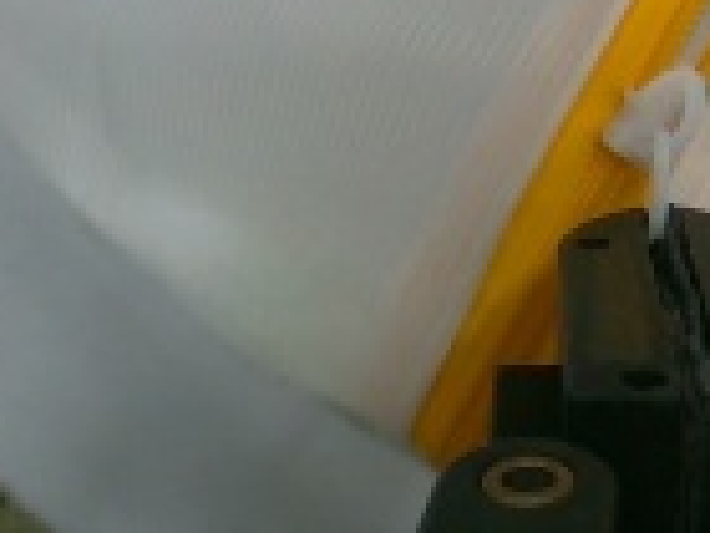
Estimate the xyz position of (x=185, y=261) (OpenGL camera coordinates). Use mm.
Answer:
(-28, 1, -196)

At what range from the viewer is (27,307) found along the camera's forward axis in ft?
0.649

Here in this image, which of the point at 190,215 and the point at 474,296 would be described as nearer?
the point at 474,296

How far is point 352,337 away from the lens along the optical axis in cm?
18.4

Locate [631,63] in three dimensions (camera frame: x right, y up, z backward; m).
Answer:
(0.046, 0.034, -0.177)

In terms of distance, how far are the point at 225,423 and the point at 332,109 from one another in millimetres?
56

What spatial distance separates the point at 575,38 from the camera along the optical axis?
0.610 feet

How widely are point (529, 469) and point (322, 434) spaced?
108 mm

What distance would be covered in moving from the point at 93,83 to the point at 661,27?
10.1cm

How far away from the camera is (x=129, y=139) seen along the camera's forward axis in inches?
7.97

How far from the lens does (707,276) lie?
0.096 meters

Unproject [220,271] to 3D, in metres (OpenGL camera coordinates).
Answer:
(-0.022, -0.001, -0.193)

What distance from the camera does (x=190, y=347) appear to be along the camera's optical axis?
191mm

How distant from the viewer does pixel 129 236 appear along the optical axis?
0.200 m

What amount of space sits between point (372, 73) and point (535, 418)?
0.113m

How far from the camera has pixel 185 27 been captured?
204 millimetres

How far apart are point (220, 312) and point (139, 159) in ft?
0.103

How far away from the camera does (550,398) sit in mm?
92
